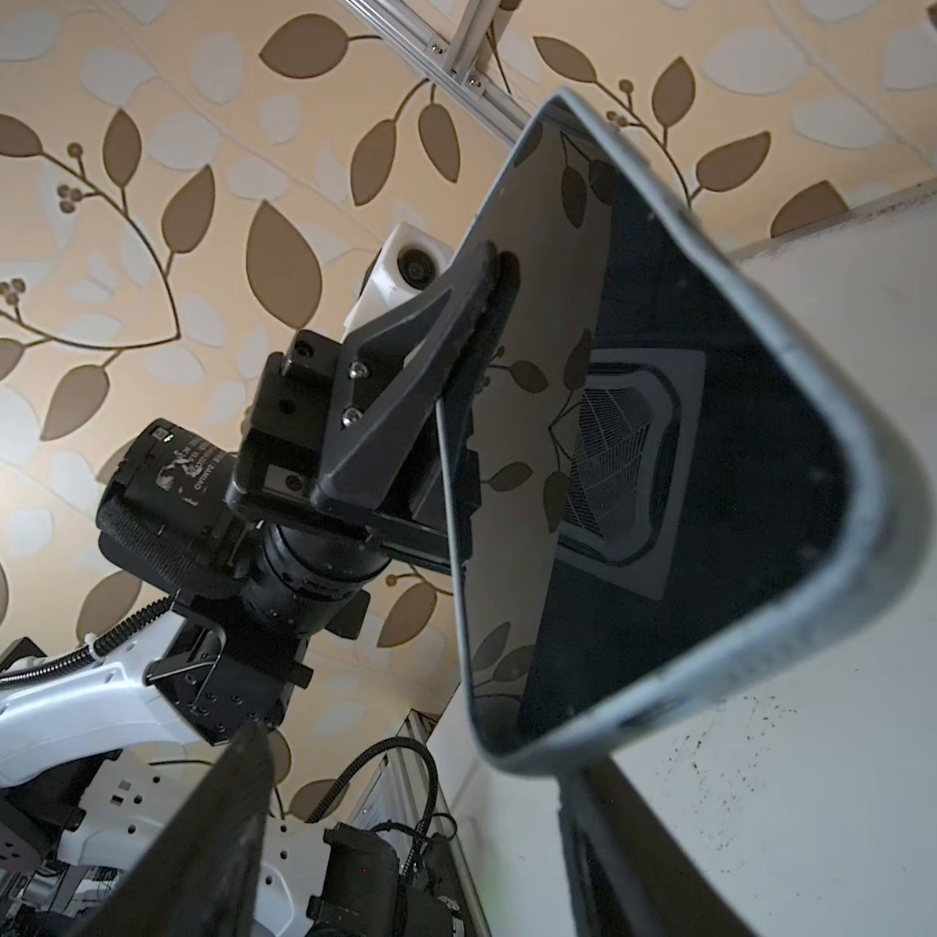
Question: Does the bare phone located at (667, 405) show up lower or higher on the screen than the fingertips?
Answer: higher

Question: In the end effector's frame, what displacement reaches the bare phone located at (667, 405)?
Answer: 3.7 cm to the right, 6.0 cm up, 0.9 cm forward

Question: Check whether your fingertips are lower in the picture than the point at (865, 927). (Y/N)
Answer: N

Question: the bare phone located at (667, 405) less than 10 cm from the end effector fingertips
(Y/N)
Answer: Y

